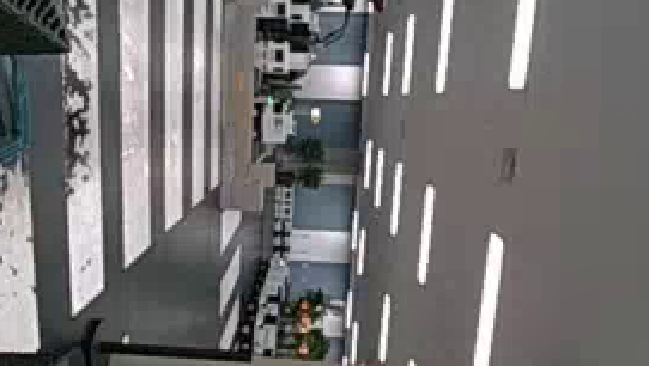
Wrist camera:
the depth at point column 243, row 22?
It's about 6.94 meters away.

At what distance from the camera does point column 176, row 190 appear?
Somewhere near 4.38 meters.

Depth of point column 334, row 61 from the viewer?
Estimated at 13.76 meters.

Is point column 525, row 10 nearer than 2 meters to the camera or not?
no

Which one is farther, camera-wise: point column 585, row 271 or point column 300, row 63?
Point column 300, row 63, I'd say.

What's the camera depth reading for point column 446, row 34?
I'd say 6.29 meters.

